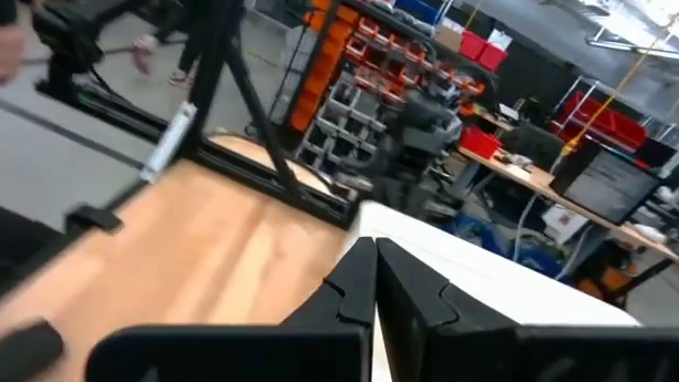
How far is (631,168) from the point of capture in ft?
6.76

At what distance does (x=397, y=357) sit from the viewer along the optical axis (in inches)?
3.11

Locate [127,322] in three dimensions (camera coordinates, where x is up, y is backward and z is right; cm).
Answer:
(-13.9, -37.3, -22.3)

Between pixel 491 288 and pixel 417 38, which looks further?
pixel 417 38

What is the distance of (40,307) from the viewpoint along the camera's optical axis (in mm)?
349

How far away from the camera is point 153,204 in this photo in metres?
0.53

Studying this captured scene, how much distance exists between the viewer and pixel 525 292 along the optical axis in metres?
0.41

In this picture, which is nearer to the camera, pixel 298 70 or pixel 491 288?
pixel 491 288

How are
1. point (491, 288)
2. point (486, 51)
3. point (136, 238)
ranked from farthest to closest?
point (486, 51) > point (136, 238) > point (491, 288)

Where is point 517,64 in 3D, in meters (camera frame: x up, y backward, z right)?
(1.272, -3.596, 1.795)

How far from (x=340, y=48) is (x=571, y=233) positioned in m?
2.16

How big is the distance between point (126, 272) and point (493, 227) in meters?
2.40

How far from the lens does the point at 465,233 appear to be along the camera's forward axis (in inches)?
96.21

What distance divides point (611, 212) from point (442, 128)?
7.449 feet

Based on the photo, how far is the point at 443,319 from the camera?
5.9 cm

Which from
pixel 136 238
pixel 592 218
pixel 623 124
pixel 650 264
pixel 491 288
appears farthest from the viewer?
pixel 623 124

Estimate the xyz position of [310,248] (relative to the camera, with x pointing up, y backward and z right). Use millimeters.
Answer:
(-98, -611, -49)

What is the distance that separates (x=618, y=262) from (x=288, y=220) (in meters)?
2.90

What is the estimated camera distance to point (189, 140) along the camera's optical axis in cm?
63.8

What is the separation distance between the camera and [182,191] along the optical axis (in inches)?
23.01

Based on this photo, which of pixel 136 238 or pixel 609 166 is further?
pixel 609 166

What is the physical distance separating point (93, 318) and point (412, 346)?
410 mm

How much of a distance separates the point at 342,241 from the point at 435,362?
613mm
